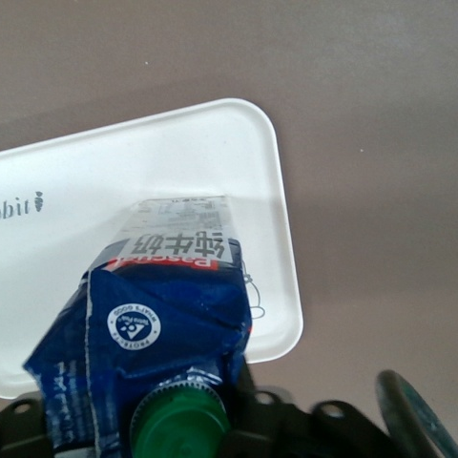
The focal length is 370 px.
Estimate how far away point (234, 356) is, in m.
0.12
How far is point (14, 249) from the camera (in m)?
0.31
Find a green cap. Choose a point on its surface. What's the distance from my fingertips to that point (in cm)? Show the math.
Where the fingertips would meet: at (162, 365), depth ≈ 16.4 cm
Green cap: at (179, 422), depth ≈ 10.4 cm
Forward = object depth − fingertip depth = 10.4 − 16.4 = -6.0 cm
Right of the fingertips ≈ 0.9 cm
Down from the fingertips ≈ -0.5 cm
Distance = √(forward² + right² + down²) = √((-6.0)² + 0.9² + (-0.5)²) = 6.1 cm
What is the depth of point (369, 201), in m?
0.29
